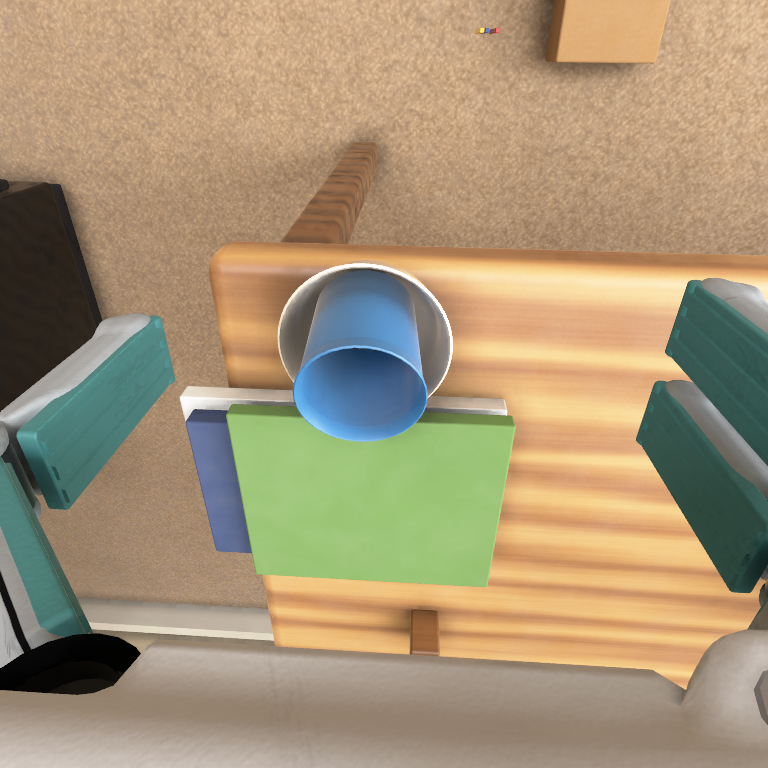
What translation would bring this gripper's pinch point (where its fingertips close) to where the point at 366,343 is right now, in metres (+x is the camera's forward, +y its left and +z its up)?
(0.157, 0.016, 0.015)

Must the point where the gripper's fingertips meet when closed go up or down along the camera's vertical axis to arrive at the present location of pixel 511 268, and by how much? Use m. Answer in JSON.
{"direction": "up", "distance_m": 0.074}

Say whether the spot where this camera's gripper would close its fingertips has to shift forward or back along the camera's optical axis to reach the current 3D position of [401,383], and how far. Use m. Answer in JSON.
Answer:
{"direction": "forward", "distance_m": 0.226}

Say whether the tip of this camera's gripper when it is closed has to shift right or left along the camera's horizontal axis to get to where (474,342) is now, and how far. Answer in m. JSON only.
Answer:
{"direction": "right", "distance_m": 0.062}

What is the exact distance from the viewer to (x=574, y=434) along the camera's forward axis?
0.44 meters

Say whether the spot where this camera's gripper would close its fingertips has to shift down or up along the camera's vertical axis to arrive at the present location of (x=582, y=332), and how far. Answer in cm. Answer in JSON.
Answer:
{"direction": "up", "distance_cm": 3.1}

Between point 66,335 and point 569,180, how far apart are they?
107.7 cm

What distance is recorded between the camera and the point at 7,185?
0.98 metres

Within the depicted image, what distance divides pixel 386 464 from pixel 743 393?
315mm

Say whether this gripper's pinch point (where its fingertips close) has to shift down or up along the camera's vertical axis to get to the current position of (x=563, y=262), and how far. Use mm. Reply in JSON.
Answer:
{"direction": "up", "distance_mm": 79}

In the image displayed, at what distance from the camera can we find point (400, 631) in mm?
599

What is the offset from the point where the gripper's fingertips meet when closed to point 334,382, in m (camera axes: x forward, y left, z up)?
(0.232, 0.040, -0.006)

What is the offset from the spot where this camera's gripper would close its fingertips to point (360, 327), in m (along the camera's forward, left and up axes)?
(0.170, 0.020, 0.025)

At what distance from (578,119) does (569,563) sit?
0.83 metres

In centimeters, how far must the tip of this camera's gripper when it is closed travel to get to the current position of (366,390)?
23.7

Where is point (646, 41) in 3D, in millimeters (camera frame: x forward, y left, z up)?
(831, -415, 542)

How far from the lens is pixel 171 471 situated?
4.971 feet

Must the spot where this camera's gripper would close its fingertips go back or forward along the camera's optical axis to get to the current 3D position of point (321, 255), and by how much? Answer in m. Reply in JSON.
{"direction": "forward", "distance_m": 0.249}

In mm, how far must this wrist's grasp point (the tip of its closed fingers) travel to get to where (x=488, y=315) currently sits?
267

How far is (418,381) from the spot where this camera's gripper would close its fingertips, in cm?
20.0
